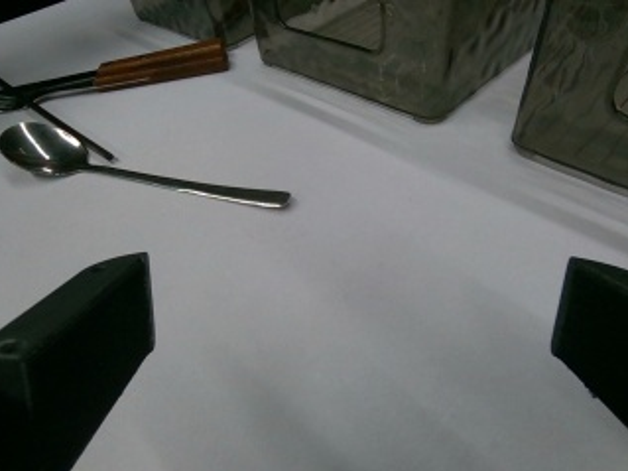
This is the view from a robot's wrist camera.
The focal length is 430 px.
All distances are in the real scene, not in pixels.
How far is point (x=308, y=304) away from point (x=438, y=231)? 6.2cm
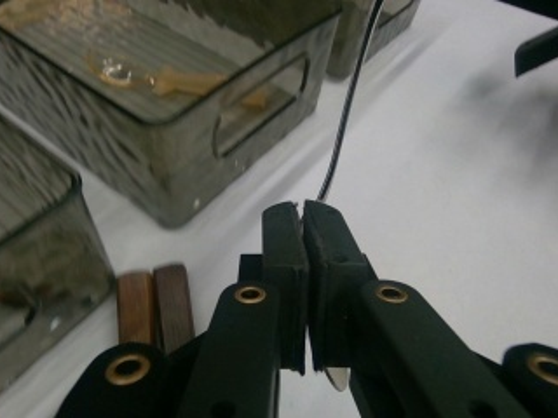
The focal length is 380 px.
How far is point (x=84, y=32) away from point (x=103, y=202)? 18.8cm
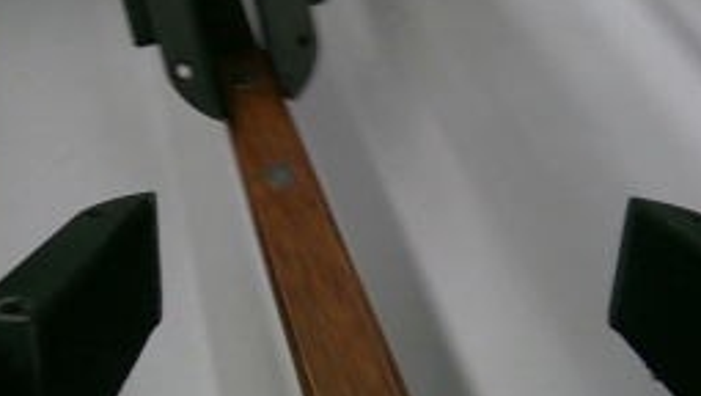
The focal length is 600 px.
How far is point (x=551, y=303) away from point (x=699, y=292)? 7.8cm
